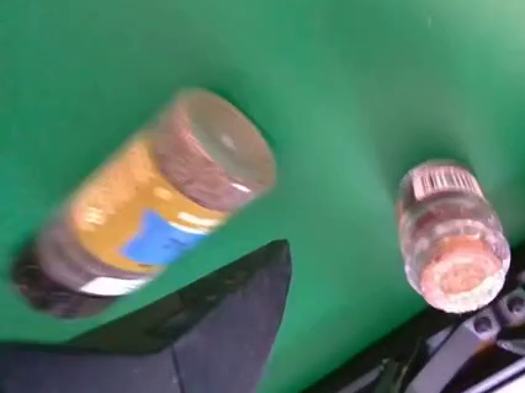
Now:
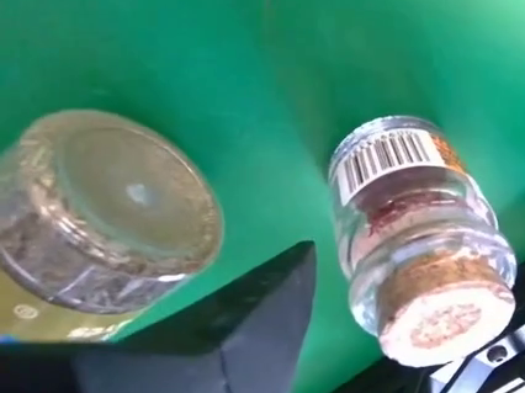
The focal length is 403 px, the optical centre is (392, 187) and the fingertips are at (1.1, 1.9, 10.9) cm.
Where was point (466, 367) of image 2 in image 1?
[454, 334]
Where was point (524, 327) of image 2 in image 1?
[505, 299]
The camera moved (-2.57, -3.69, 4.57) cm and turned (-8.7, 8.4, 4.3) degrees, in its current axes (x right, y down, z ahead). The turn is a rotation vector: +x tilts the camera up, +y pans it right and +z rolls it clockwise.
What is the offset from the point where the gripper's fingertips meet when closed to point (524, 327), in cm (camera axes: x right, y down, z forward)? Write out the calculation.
Same point in image 1: (505, 299)
Lens distortion: small
Without the rotation = (505, 299) rotated by (8.7, -8.4, -4.3) degrees = (446, 227)
Parallax in y = 227 − 327 = -100 px
Pixels from centre = 227 − 187 = 40 px
Depth = (focal length × move down − pixels from centre × move ahead) ÷ parallax = (403 × (-3.69) − 40 × 4.57) ÷ (-100) = (-1487.07 − 182.8) ÷ (-100) = -1669.87 ÷ (-100) = 16.7 cm
Right of the camera = (x − centre x) × depth ÷ focal length = (524 − 392) × 16.7 ÷ 403 = 5.5 cm
Down from the camera = (y − centre y) × depth ÷ focal length = (327 − 187) × 16.7 ÷ 403 = 5.8 cm
Offset = (right, down, depth) − fingertips = (5.5, 5.8, 16.7) − (1.1, 1.9, 10.9) = (4.4, 3.9, 5.8) cm
Between the fingers? no
